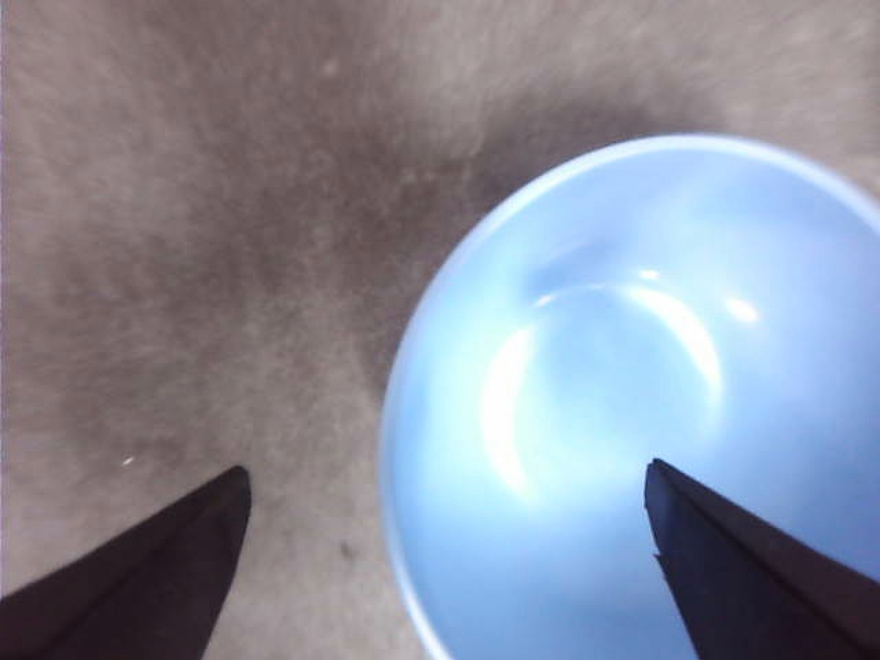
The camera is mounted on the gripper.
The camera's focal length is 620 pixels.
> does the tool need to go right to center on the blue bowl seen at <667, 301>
Yep.
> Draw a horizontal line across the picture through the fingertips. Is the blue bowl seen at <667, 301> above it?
Yep.
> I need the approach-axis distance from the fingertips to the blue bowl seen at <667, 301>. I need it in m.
0.063 m.
